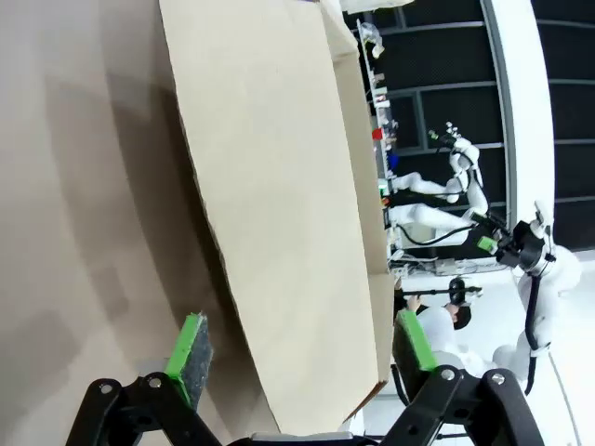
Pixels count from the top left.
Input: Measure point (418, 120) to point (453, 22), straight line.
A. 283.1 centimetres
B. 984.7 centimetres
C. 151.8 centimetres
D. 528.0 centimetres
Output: C.
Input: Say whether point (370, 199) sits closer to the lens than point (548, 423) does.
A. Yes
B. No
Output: A.
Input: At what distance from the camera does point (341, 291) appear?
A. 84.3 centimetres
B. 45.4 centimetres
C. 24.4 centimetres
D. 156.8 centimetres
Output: C.
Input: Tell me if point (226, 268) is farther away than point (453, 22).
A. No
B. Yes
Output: A.
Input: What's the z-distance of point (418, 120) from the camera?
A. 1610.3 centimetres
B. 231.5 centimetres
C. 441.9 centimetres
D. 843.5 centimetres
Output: C.
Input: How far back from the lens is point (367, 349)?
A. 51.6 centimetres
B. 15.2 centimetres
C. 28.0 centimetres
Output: C.
